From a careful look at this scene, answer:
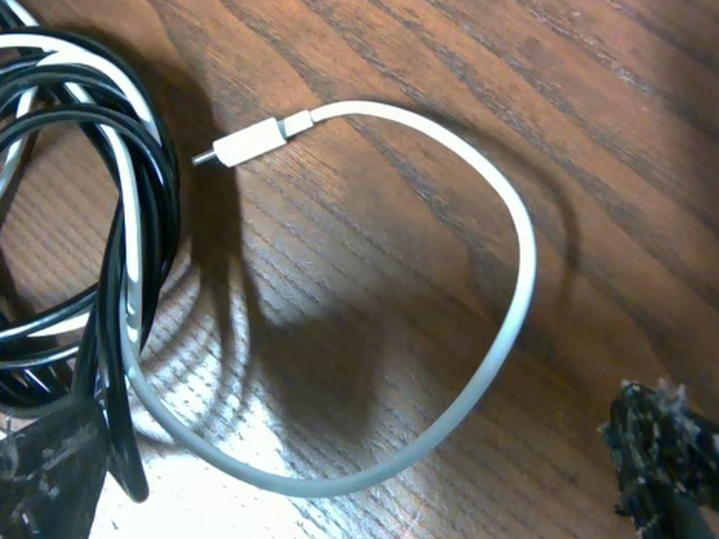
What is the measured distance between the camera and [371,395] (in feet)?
0.400

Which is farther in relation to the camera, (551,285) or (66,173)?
(66,173)

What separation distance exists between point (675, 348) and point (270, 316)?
93 mm

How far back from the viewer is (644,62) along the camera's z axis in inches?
4.46

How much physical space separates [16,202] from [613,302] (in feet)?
0.535

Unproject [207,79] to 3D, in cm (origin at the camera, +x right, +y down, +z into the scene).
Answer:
(-4.1, -5.1, 13.3)

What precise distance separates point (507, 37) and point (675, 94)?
3.9 centimetres

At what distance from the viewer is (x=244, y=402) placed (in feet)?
0.420

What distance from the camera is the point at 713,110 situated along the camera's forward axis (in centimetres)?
11.0

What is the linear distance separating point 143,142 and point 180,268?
0.034 meters

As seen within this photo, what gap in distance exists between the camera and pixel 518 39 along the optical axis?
4.67 inches

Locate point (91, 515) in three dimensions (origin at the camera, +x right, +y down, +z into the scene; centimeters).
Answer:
(-5.0, 4.6, 9.1)

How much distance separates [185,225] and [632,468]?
0.113 metres

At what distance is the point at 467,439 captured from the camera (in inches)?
4.62

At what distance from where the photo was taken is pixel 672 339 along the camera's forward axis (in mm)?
110

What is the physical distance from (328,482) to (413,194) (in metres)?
0.073

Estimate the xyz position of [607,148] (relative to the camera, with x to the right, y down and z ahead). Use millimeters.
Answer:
(56, -27, 114)

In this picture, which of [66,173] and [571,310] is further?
[66,173]

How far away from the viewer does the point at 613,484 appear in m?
0.087

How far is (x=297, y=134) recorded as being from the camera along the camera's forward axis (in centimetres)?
12.8
